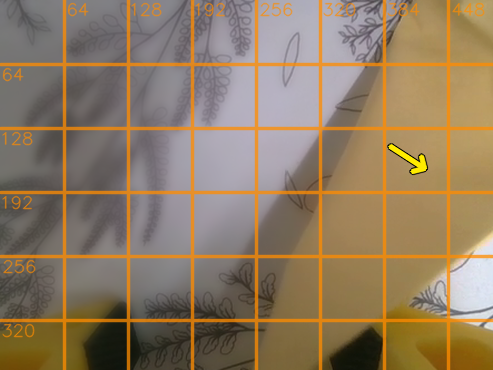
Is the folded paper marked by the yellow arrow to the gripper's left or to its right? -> right
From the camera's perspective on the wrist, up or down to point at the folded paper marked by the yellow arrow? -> up
